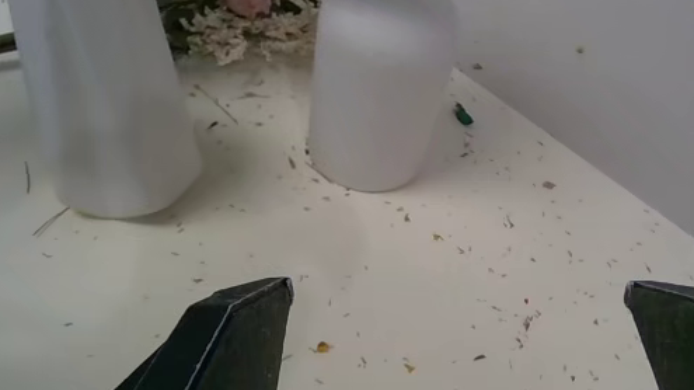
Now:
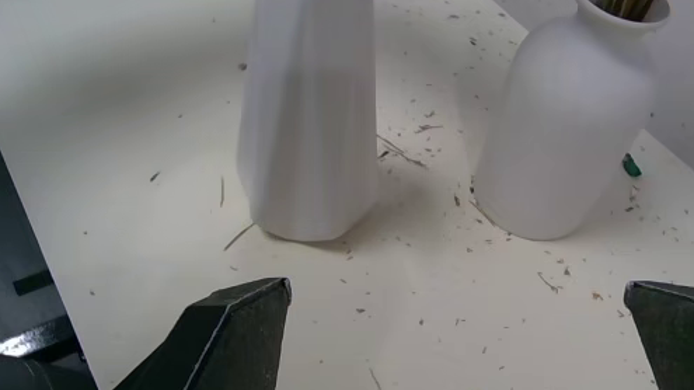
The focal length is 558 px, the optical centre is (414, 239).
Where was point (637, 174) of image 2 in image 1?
[469, 122]
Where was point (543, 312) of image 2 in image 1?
[386, 258]
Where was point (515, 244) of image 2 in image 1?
[354, 199]
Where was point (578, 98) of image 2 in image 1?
[383, 41]
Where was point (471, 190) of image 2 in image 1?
[306, 151]
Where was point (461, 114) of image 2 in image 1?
[292, 79]
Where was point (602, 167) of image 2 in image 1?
[421, 110]
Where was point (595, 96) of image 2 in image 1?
[398, 37]
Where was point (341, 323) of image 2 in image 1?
[175, 296]
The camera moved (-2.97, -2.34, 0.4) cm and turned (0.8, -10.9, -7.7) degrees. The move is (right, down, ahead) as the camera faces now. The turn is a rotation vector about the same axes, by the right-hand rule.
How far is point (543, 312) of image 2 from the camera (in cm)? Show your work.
Same point in image 1: (386, 258)
Lens distortion: small
Without the rotation = (386, 258) rotated by (-0.8, 10.9, 7.7) degrees = (490, 269)
Shift in x = 490 − 543 = -53 px
Pixels from centre = 490 − 414 = 76 px
Depth = (focal length × move right − pixels from centre × move ahead) ÷ shift = (558 × (-2.97) − 76 × 0.4) ÷ (-53) = (-1657.26 − 30.4) ÷ (-53) = -1687.66 ÷ (-53) = 31.8 cm
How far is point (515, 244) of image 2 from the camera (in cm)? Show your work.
Same point in image 1: (354, 199)
Lens distortion: small
Without the rotation = (354, 199) rotated by (-0.8, 10.9, 7.7) degrees = (466, 206)
Shift in x = 466 − 515 = -49 px
Pixels from centre = 466 − 414 = 52 px
Depth = (focal length × move right − pixels from centre × move ahead) ÷ shift = (558 × (-2.97) − 52 × 0.4) ÷ (-49) = (-1657.26 − 20.8) ÷ (-49) = -1678.06 ÷ (-49) = 34.2 cm
